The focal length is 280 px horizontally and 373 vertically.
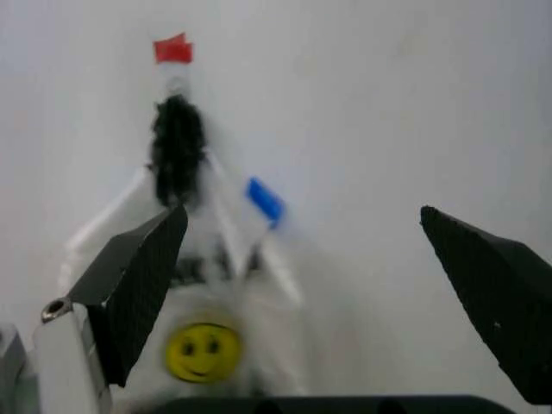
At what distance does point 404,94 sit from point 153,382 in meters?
0.448

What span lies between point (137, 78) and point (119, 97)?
37 millimetres

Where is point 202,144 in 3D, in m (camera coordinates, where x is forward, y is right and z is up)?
(0.386, -0.098, 0.067)

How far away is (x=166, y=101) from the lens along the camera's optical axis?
389 mm

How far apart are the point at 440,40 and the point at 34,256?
662 mm

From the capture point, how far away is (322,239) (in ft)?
1.294

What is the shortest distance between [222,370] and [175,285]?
0.354 ft

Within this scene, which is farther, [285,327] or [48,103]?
[48,103]

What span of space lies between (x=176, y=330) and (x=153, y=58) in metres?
0.299

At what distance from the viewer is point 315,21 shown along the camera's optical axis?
1.248 feet

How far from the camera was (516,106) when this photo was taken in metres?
0.354

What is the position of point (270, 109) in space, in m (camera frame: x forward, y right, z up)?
(0.395, -0.005, 0.105)

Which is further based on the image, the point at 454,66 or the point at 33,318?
the point at 33,318

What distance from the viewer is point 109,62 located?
1.393 ft

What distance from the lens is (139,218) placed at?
384 mm

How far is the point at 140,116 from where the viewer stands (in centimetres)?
42.2

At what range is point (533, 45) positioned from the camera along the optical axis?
348 mm

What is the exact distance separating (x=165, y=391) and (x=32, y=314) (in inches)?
10.99

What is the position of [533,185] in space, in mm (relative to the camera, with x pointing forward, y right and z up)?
(357, 334, 23)

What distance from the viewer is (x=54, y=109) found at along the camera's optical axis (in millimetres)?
442

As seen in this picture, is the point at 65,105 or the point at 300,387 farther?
the point at 65,105
